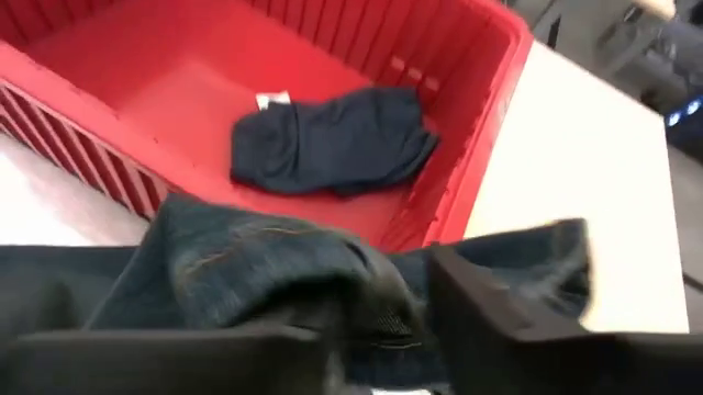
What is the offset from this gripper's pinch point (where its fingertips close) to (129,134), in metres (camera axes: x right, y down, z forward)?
(-0.158, -0.061, 0.125)

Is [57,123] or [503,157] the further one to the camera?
[503,157]

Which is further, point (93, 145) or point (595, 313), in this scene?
point (595, 313)

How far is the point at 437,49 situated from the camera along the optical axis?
53.2 cm

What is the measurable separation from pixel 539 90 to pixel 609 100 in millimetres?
228

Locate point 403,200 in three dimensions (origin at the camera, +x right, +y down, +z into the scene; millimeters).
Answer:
(74, 2, 519)

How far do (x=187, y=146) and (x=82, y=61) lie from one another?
18.9 cm

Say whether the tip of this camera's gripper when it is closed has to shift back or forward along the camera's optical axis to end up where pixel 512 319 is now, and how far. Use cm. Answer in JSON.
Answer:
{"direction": "back", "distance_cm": 4.8}

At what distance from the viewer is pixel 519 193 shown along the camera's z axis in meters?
0.61

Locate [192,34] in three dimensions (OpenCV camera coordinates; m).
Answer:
(-0.255, -0.263, 0.565)

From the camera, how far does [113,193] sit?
40.2 centimetres

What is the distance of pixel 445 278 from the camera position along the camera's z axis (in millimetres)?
82

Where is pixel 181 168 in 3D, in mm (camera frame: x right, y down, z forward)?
(-113, -20, 234)

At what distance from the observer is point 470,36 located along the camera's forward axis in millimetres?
496

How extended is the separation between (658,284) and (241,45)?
81.4 cm

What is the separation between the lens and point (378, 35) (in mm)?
559

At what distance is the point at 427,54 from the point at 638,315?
52.7 cm

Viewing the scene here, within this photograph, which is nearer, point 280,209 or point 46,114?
point 46,114

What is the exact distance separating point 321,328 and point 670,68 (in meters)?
3.38

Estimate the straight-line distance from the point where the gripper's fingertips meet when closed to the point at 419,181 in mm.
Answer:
394

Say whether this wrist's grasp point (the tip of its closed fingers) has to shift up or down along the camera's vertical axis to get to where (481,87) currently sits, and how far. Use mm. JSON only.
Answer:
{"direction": "up", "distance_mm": 157}

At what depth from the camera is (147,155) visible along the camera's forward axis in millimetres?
231

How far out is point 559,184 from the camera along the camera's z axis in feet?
2.14

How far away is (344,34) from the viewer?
0.58m

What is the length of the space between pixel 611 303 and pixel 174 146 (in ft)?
2.25
